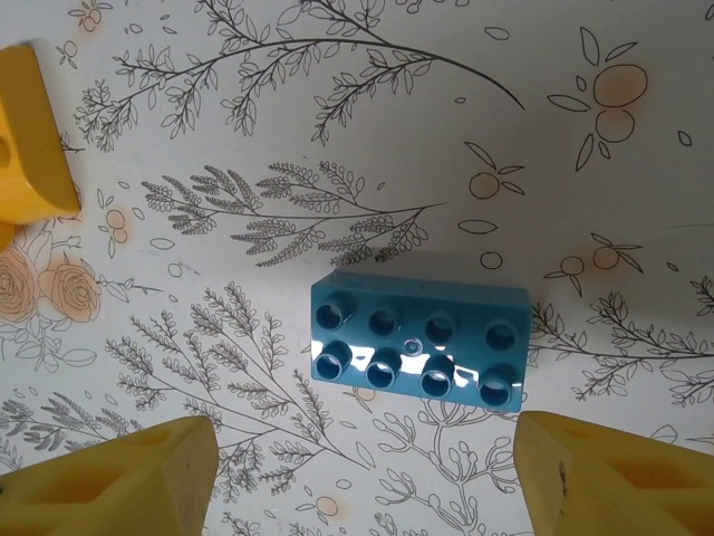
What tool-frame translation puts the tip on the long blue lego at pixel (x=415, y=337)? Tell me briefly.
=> 0.015 m to the right, 0.001 m up and 0.035 m forward in the gripper frame.
